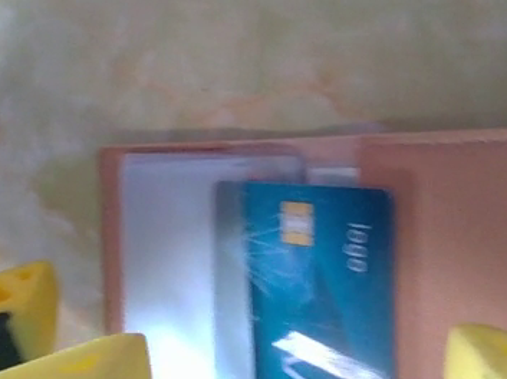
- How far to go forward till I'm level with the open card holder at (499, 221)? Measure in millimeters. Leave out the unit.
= 37
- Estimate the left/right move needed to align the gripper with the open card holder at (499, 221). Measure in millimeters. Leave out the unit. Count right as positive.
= 46
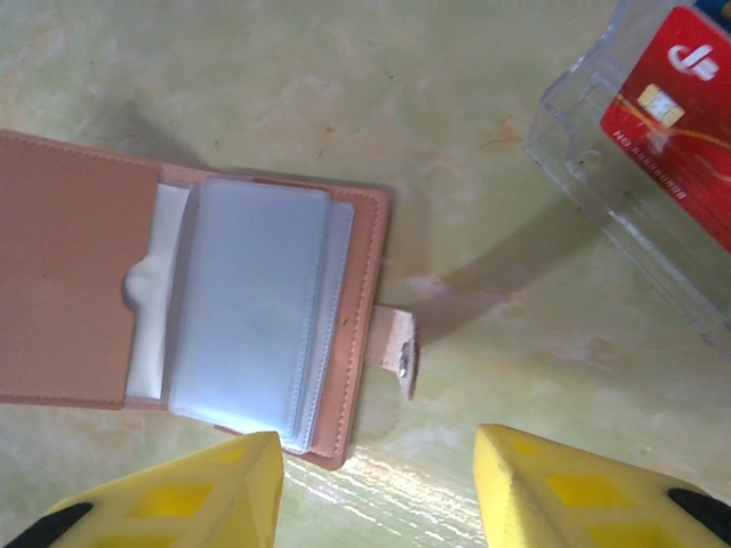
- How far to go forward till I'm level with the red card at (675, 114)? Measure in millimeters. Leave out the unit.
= 45
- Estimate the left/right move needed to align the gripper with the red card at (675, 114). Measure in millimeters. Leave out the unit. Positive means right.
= 73
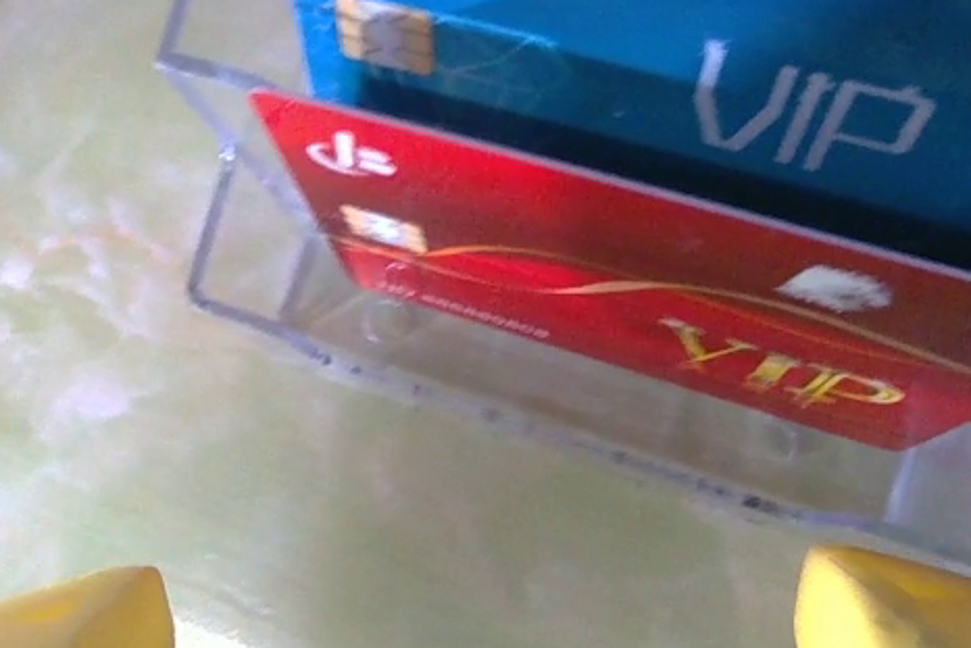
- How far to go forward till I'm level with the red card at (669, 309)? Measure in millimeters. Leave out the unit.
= 16
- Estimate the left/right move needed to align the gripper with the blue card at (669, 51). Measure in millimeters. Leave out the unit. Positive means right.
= 16
